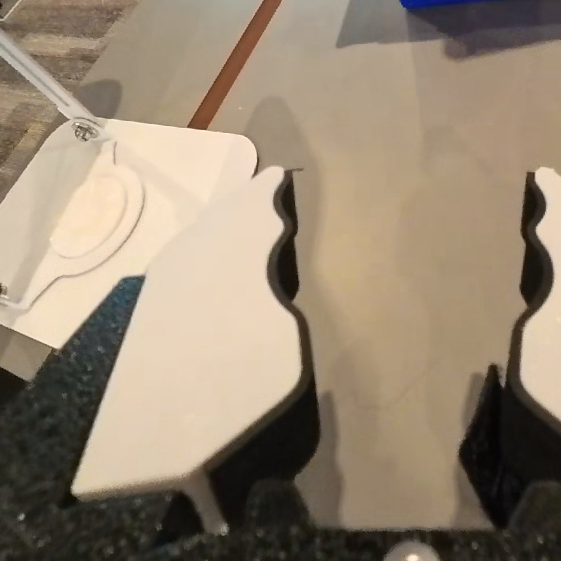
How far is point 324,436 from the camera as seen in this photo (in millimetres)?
268

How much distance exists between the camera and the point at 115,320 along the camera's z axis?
0.09m

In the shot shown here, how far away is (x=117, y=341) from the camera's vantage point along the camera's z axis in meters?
0.09

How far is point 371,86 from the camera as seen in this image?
336 mm

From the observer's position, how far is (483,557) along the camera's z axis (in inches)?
2.03

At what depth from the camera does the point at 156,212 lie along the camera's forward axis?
38.6 cm

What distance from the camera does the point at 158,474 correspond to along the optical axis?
0.07 metres

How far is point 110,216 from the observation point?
1.303 feet
